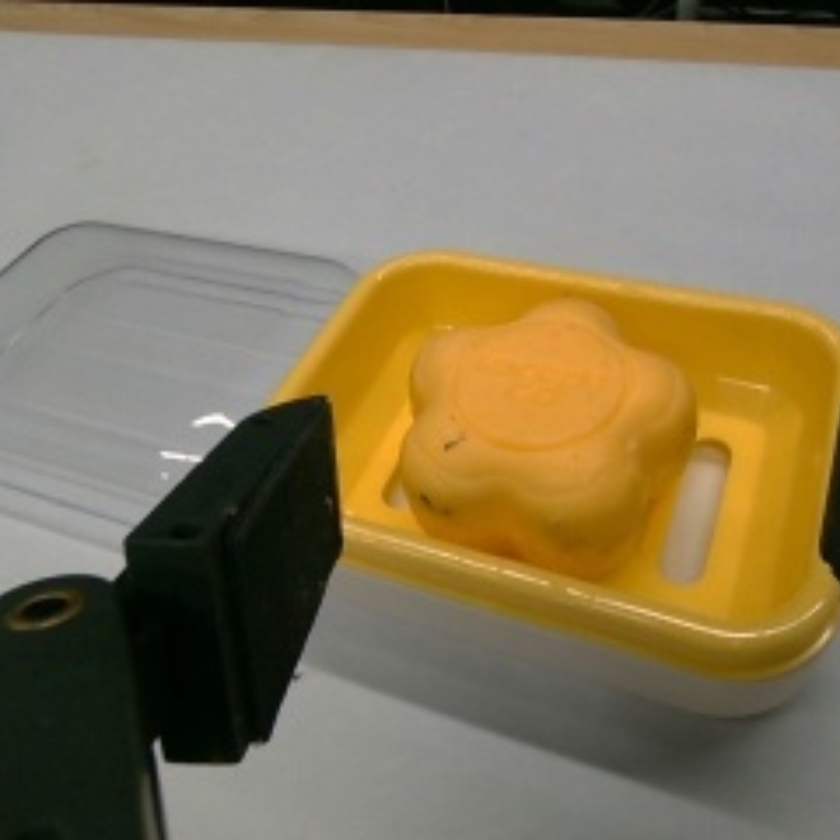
Question: Can you estimate how wide the yellow soap actually is in m? Format: JSON
Answer: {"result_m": 0.060}

